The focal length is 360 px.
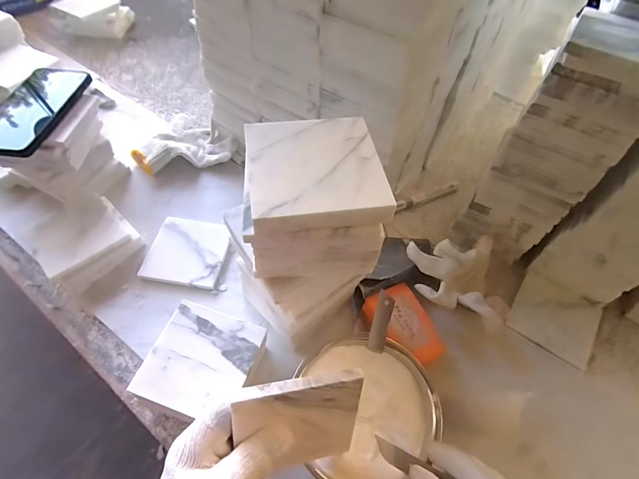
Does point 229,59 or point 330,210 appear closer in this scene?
point 330,210

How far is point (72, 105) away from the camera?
479 millimetres

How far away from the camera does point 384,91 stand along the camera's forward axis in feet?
1.195

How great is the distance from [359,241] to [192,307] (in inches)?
8.57

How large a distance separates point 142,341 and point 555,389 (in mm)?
493

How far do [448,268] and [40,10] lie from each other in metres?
1.136

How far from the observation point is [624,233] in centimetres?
39.5

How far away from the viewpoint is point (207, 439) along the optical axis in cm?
25.8

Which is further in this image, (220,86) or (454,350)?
(220,86)

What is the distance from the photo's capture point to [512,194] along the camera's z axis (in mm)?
450

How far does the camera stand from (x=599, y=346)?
46.5cm

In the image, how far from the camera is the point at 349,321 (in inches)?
17.80

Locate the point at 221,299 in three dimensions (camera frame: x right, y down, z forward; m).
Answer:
(-0.127, 0.078, 0.460)

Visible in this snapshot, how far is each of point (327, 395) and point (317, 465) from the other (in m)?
0.102

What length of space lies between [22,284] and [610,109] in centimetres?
71.4

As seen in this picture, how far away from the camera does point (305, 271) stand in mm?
299

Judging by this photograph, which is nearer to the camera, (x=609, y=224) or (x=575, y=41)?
(x=575, y=41)

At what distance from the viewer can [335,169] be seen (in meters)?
0.266

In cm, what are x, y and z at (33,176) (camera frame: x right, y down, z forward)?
(-39.0, -8.6, 48.4)

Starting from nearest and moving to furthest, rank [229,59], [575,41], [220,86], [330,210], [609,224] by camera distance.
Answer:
[330,210], [575,41], [609,224], [229,59], [220,86]

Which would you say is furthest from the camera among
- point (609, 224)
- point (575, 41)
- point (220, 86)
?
point (220, 86)

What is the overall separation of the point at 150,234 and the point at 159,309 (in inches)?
4.80

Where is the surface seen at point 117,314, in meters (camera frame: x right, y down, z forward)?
(-0.254, 0.094, 0.447)
